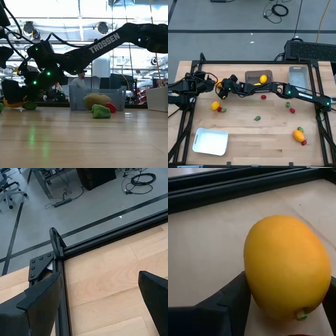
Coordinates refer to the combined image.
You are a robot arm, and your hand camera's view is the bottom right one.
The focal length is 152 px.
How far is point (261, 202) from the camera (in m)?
0.23
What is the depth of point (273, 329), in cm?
10.5
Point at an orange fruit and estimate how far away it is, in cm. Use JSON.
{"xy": [287, 265], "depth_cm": 7.5}
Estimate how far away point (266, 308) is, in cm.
8.1
